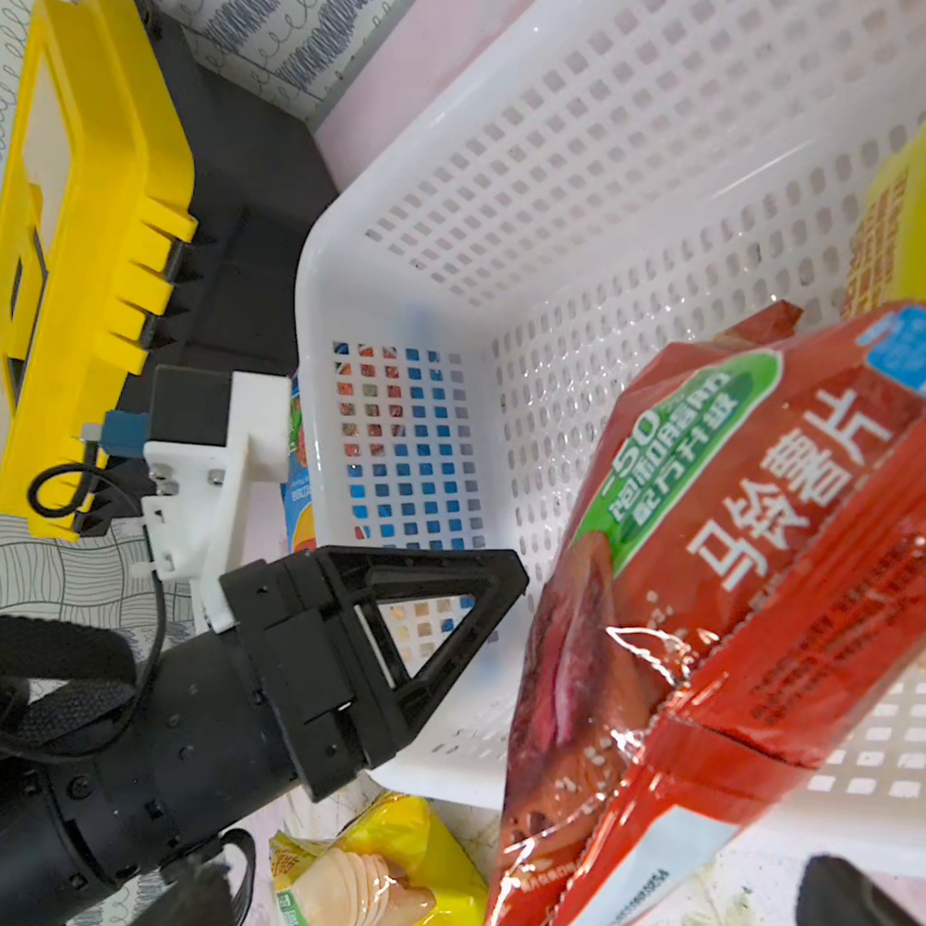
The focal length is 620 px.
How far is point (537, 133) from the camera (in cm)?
25.0
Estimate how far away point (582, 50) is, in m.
0.219
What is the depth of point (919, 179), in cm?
15.4
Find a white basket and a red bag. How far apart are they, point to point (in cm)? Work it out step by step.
White basket: at (625, 187), depth ≈ 27.5 cm
Red bag: at (804, 471), depth ≈ 10.3 cm
Offset across the image ≈ 13.6 cm
Depth offset = 27.5 − 10.3 = 17.2 cm
Straight-line distance = √(offset across the image² + depth offset²) = √(13.6² + 17.2²) = 21.9 cm
